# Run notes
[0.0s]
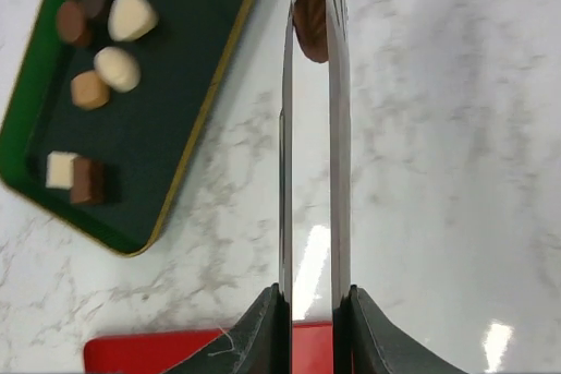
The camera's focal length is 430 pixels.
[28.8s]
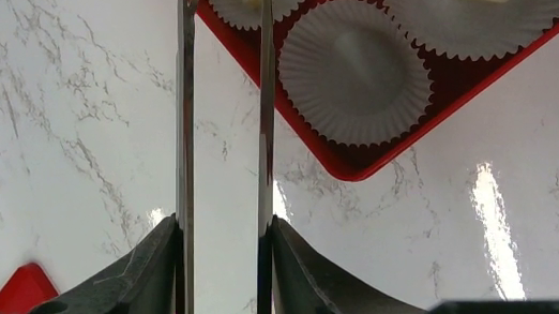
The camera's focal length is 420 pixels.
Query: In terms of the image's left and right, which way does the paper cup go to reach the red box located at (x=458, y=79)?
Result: right
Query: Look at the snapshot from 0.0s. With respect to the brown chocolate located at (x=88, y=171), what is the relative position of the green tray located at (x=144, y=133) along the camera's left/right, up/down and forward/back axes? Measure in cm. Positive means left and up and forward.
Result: [-4.1, 3.2, 0.7]
